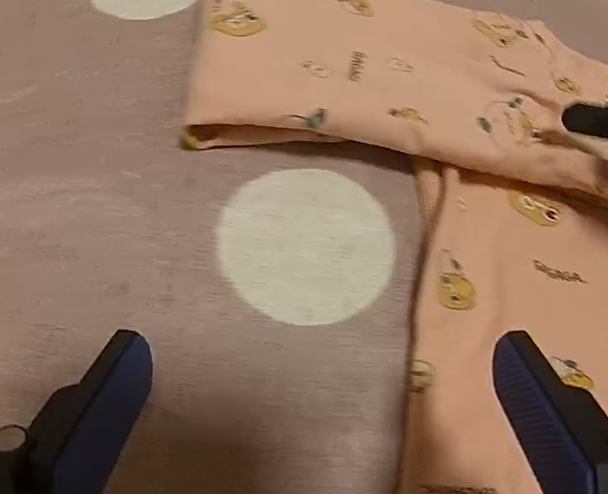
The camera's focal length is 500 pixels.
Q1. Out of the dotted mauve bedcover at (18, 79) and the point at (123, 6), which one is the farther away? Reply in plain English.
A1. Comparing the dotted mauve bedcover at (18, 79) with the point at (123, 6), the object at greater depth is the point at (123, 6).

Q2. Which lies at the greater depth: the point at (588, 67) or the point at (151, 127)? Reply in plain English.
A2. Between the point at (588, 67) and the point at (151, 127), the greater distance from the camera belongs to the point at (588, 67).

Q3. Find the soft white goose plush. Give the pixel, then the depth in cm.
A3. There isn't a soft white goose plush in this view.

Q4. How far away does the point at (271, 179) sit from the point where this was shot? Reply in plain English.
A4. The point at (271, 179) has a depth from the camera of 20.3 centimeters.

